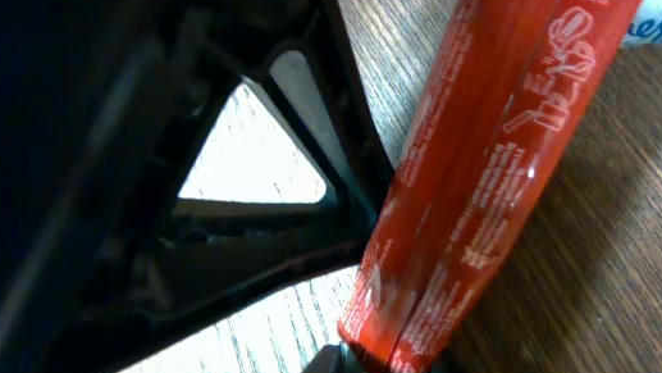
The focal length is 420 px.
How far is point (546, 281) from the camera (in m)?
0.09
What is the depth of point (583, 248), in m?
0.09
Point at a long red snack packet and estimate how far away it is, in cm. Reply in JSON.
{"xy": [534, 33], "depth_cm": 6.4}
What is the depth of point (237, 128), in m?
0.14
